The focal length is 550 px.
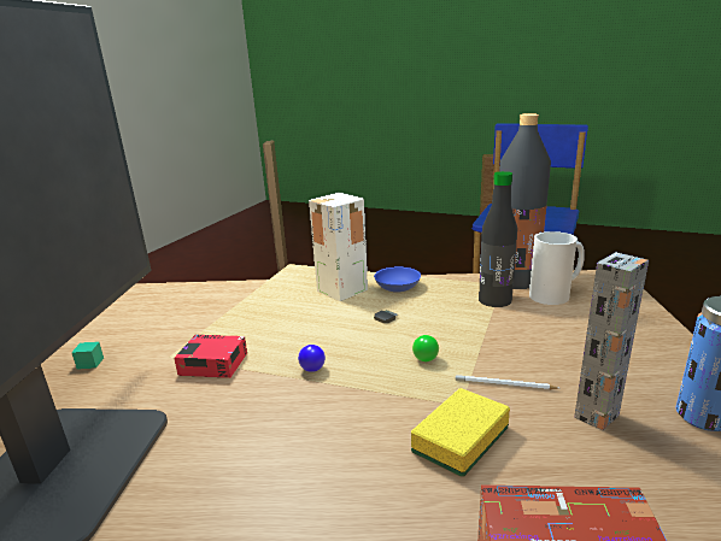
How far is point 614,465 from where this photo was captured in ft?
1.91

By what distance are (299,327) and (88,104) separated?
445 mm

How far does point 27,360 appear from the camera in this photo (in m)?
0.56

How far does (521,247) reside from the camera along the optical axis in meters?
1.00

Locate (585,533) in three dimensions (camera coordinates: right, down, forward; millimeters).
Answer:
(175, 205, 408)

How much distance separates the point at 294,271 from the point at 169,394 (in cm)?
46.0

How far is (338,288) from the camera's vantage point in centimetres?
100.7

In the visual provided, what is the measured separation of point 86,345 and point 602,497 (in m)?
0.74

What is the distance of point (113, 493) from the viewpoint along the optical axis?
0.57m

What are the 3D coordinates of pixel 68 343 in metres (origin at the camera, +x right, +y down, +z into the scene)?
(-0.483, 0.123, 0.912)

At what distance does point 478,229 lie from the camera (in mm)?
2463

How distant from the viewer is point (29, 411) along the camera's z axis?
578 millimetres

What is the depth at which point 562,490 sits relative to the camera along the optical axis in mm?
450

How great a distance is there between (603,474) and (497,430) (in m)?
0.12

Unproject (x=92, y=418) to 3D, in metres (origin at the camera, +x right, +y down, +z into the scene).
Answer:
(-0.343, 0.190, 0.698)

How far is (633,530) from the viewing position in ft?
1.34
